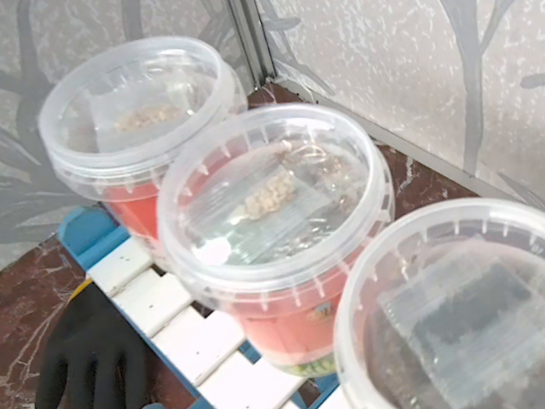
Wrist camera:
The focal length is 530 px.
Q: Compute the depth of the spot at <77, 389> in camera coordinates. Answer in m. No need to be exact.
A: 0.54 metres.
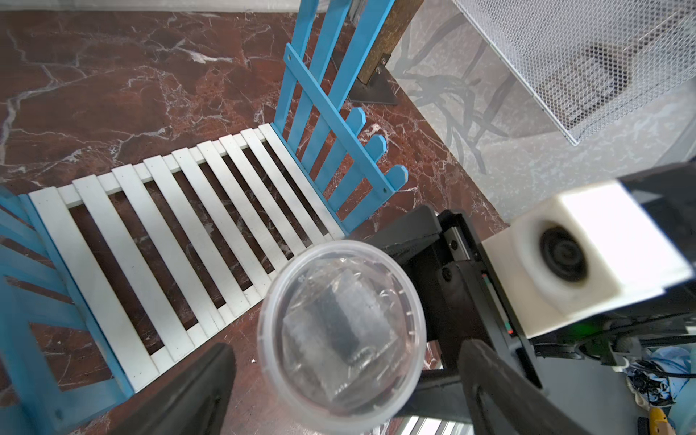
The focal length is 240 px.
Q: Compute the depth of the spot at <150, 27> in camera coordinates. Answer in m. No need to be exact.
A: 0.39 metres.
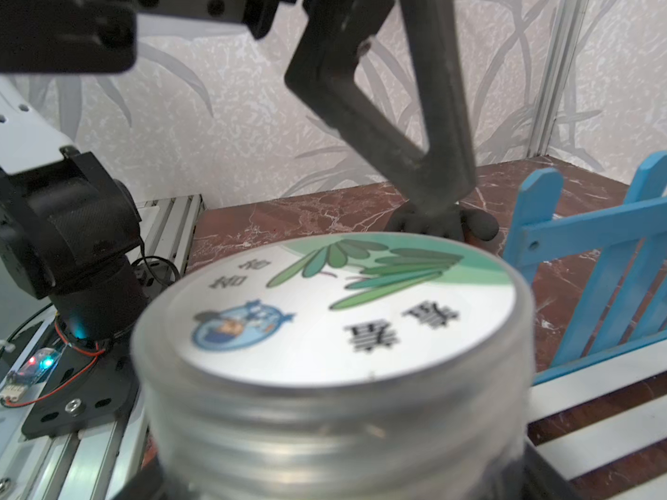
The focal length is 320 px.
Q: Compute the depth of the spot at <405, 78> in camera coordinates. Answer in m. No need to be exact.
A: 0.58 metres.
